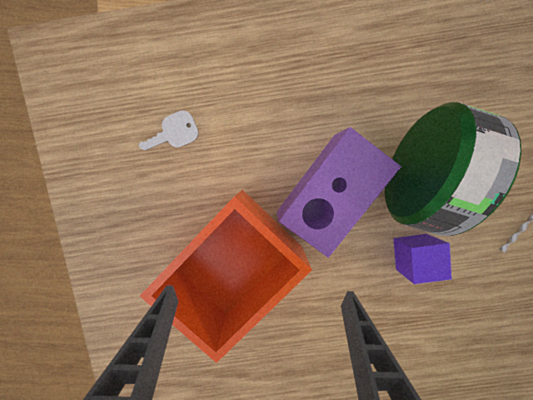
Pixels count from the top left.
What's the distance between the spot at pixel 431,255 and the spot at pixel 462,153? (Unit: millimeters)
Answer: 94
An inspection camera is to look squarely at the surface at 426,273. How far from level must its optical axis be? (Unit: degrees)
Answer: 90
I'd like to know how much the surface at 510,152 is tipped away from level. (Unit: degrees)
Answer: 16
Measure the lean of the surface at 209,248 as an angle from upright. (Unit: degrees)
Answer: 90
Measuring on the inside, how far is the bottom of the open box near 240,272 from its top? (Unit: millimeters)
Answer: 49
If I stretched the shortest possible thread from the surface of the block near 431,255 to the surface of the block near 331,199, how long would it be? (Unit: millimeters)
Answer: 51
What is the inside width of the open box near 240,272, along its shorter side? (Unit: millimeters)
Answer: 61
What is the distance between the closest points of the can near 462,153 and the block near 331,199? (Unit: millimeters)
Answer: 9
